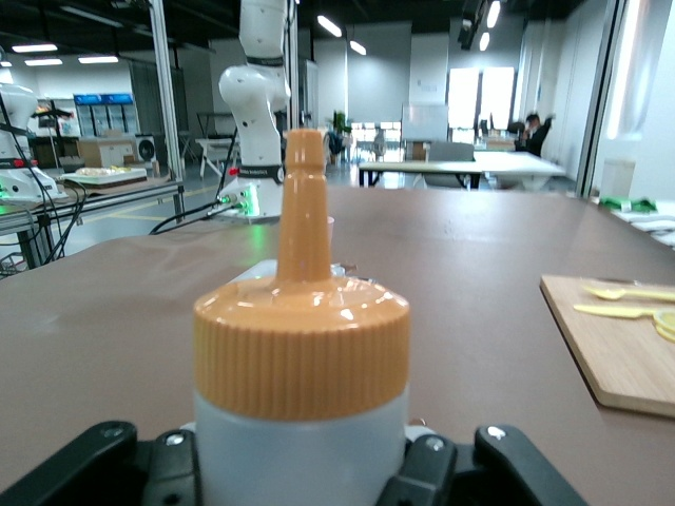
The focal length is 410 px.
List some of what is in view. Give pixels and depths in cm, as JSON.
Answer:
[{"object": "bottle", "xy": [303, 337], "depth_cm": 8.5}]

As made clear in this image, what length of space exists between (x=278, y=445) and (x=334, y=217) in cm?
110.3

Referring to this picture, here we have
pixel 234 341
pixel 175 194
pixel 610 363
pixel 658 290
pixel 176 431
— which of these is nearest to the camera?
pixel 234 341

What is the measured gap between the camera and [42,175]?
57.81 inches

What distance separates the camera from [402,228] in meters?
1.060

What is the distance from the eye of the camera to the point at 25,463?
12.49 inches

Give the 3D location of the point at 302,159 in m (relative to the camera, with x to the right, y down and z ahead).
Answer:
(-0.009, -0.024, 0.101)

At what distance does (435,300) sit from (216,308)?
1.834ft

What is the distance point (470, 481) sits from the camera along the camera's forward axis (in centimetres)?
9.7

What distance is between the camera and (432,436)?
0.379 ft

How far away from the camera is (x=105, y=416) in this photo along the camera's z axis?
14.48 inches

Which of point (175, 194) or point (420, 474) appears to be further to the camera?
point (175, 194)

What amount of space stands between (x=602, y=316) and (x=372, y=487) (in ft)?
1.832

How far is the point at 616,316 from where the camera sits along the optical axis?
20.78 inches

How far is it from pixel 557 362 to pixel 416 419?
20.1 centimetres

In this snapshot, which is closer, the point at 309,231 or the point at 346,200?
the point at 309,231

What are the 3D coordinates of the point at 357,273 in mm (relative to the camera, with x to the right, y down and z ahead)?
(30, 33, 733)

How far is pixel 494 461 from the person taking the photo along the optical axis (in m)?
0.096
